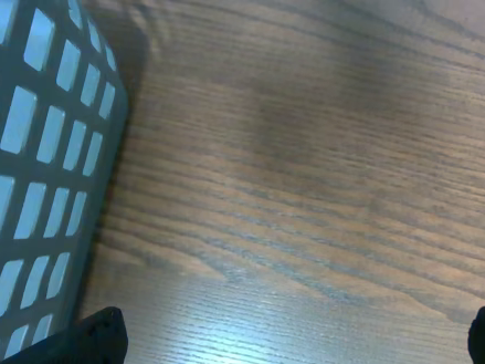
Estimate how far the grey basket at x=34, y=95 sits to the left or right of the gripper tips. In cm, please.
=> left: 10.9 cm
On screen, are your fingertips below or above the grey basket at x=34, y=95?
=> below
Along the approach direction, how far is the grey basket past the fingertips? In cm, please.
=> 8.2 cm
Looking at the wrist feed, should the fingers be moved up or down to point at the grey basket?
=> up
